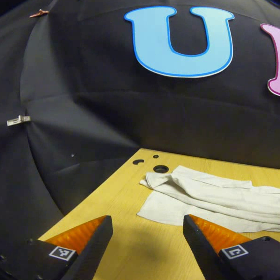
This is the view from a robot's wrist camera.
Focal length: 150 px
Prompt: Estimate the real-world distance between the tabletop at column 147, row 260 and the surface at column 84, row 62. Round it. Don't use digits.
Response: Twenty-seven inches

Prompt: Estimate the real-world distance between the surface at column 23, row 124 and the surface at column 202, row 196. Round it. Don't use digits.
Response: Twenty-eight inches

Prompt: Estimate the real-world distance between the surface at column 254, row 131 and the surface at column 52, row 149. Round it. Don't use digits.
Response: Thirty-one inches

Prompt: Estimate the real-world distance between the surface at column 69, row 140 and the surface at column 167, row 258. Round it. Don't use digits.
Response: Twenty-four inches

